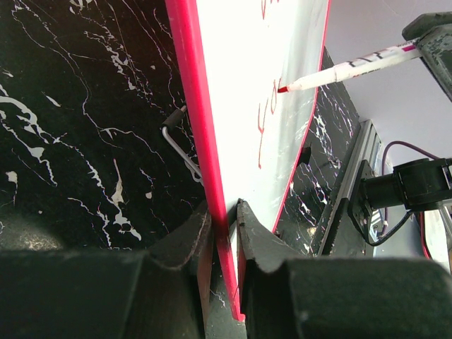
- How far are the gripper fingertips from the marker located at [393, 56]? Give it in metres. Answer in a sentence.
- Right now, the marker located at [393, 56] is 0.126 metres from the gripper tips.
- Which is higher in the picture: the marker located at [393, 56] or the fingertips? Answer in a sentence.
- The marker located at [393, 56] is higher in the picture.
